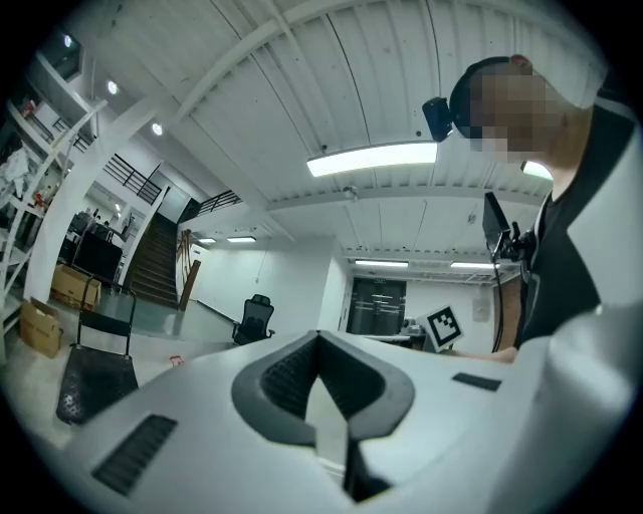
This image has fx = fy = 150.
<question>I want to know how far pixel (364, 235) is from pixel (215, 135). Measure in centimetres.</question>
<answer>313 cm</answer>
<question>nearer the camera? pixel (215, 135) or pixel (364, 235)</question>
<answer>pixel (215, 135)</answer>
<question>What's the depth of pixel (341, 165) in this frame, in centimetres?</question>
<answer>131 cm</answer>
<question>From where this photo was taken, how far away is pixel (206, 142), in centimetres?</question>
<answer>150 cm</answer>
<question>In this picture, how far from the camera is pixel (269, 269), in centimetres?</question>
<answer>378 cm</answer>
